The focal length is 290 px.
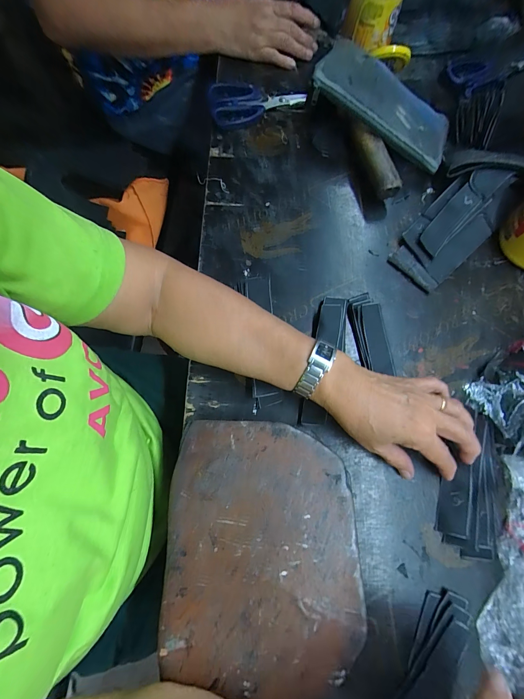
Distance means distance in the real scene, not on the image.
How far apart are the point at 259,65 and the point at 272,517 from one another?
2.124 feet

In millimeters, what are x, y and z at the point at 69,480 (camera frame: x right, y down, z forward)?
(-133, 90, 203)

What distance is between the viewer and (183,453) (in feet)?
0.949

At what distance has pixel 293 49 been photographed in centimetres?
45.9

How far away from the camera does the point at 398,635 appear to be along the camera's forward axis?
27.1 cm

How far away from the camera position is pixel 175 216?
1.435 m

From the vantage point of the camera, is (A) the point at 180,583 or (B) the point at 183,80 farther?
(B) the point at 183,80

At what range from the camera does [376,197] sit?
1.256 ft

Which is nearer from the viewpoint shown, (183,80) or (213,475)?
(213,475)

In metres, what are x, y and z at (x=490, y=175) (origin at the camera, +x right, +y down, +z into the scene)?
(0.282, -0.214, 0.363)

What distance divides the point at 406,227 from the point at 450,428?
0.861 ft

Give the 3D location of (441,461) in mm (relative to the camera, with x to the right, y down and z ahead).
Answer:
(165, 103, 270)

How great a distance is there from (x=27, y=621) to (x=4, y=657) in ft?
0.047

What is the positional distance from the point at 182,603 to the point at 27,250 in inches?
11.82

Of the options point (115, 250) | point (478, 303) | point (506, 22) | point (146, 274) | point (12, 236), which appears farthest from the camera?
point (506, 22)

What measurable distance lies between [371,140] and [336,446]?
0.390 metres

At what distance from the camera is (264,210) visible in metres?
0.397

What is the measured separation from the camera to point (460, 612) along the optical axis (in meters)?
0.273

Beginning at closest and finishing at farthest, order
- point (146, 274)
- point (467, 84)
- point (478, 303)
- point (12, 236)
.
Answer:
1. point (12, 236)
2. point (146, 274)
3. point (478, 303)
4. point (467, 84)

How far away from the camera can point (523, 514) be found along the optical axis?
29.5cm

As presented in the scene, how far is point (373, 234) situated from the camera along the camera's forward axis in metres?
0.394

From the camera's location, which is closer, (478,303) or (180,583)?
(180,583)

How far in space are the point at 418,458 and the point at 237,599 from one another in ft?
0.724
